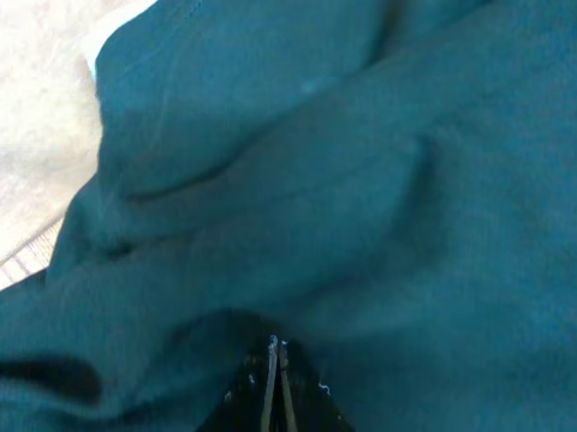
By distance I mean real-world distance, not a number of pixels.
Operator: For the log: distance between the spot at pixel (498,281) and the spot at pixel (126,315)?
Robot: Around 6.0 inches
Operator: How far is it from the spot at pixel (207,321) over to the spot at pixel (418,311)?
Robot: Around 3.4 inches
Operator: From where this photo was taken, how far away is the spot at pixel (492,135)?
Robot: Around 7.3 inches
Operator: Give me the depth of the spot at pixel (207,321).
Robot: Around 6.3 inches
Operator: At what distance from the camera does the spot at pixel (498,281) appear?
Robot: Around 6.3 inches
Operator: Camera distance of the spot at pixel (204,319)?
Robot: Around 6.3 inches
